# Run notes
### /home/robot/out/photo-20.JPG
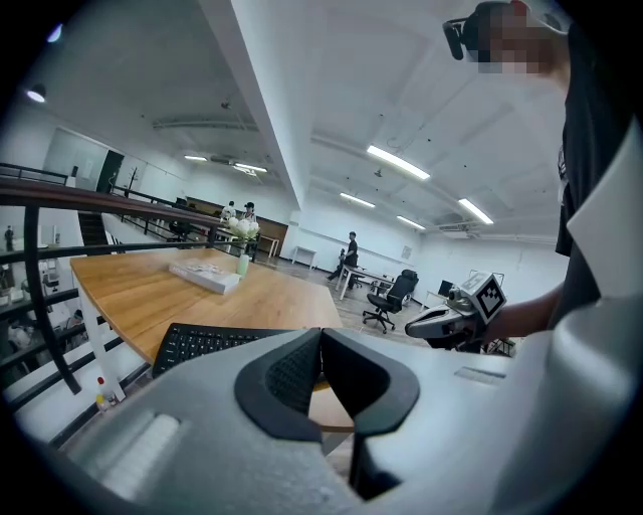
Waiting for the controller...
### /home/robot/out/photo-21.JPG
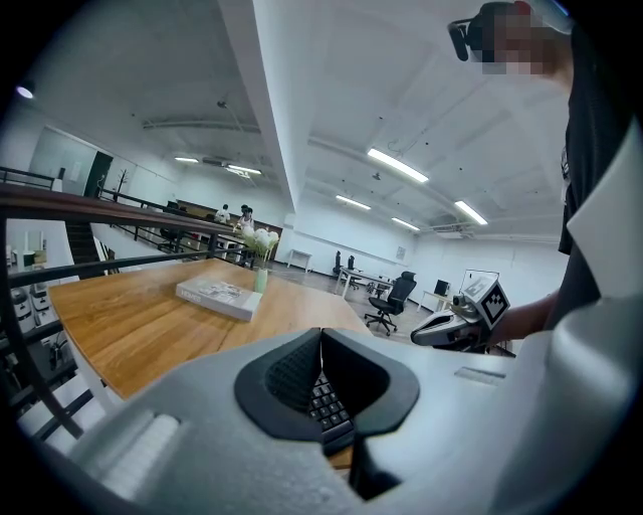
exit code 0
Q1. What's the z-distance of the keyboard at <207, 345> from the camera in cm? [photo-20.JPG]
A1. 24 cm

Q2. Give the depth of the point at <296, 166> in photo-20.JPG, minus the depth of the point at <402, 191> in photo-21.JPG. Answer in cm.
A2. -102 cm

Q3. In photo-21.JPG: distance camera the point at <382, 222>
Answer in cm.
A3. 595 cm

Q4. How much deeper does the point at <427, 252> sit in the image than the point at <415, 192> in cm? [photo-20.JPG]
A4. 167 cm

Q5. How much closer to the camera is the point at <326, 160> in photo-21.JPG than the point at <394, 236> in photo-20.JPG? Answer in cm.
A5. 215 cm

